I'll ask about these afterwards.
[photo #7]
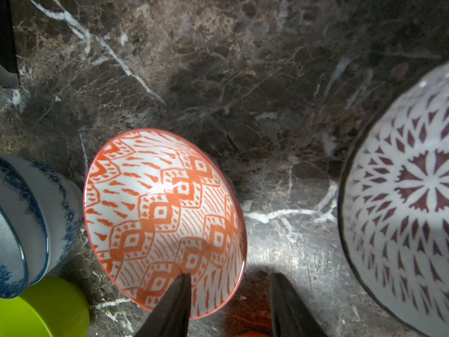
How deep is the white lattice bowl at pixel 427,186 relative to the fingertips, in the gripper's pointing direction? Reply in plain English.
32 mm.

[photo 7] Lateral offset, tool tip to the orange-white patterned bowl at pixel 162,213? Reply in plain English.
That's 53 mm to the left.

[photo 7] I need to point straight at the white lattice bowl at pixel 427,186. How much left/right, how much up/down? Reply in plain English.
Go 114 mm to the right and 33 mm up.

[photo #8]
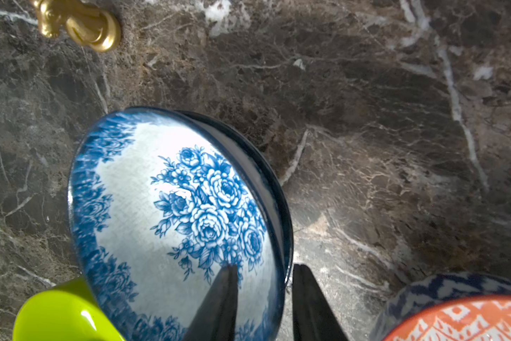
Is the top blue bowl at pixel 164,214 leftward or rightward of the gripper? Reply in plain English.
Left, no doubt.

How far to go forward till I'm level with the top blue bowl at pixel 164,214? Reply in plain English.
Approximately 51 mm.

